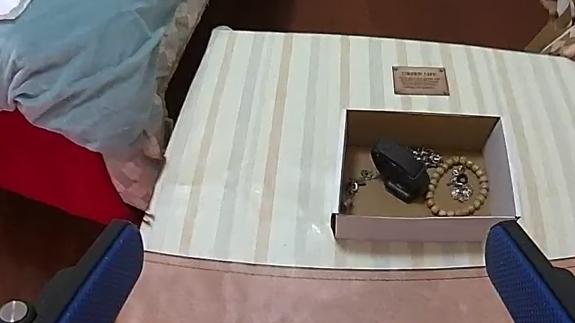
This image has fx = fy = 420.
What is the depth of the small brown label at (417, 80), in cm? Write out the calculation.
Real size: about 7.6 cm
Endpoints: (392, 80), (447, 81)
Size in pixels = sqrt((447 - 392)^2 + (81 - 80)^2) = 55 px
Depth = focal length * real size / size in pixels = 420 * 7.6 / 55 = 58.0 cm
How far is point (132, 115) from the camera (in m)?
0.504
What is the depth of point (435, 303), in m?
0.374
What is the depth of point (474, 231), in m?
0.384
